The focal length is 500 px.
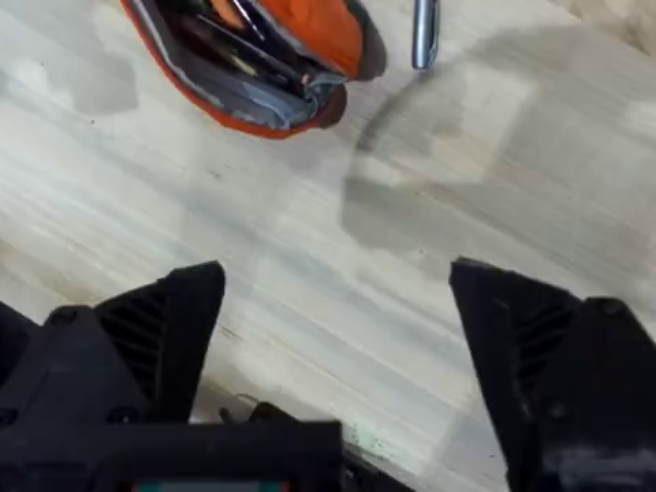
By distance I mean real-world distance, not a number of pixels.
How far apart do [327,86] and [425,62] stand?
2.56 inches

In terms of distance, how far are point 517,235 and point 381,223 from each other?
9.6 centimetres

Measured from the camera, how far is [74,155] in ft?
1.385

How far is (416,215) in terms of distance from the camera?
0.362 metres

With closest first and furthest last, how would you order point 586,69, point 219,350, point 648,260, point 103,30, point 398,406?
point 586,69
point 648,260
point 103,30
point 398,406
point 219,350

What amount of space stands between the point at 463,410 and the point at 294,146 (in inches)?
9.87

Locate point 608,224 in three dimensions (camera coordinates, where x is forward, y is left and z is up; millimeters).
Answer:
(329, -187, 14)

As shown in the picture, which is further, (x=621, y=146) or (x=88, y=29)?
(x=88, y=29)

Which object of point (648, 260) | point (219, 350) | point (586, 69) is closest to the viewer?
point (586, 69)

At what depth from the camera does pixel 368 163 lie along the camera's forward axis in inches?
14.10

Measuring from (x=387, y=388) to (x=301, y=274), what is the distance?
12.1 centimetres

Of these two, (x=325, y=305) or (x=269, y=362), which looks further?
(x=269, y=362)

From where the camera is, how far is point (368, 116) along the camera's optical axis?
13.65 inches

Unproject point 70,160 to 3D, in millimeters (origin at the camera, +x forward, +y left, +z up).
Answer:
(425, 218, 73)

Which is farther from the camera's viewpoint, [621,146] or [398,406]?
[398,406]

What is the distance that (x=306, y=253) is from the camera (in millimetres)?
396

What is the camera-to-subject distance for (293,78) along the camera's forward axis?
0.315m

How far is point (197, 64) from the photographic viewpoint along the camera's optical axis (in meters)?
0.306

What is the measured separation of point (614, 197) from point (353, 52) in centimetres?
19.3

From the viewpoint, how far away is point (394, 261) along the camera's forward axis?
0.379 m

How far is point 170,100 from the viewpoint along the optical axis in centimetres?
38.2

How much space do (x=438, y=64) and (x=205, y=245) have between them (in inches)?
9.08

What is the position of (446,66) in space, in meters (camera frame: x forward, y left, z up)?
(0.322, -0.077, 0.117)
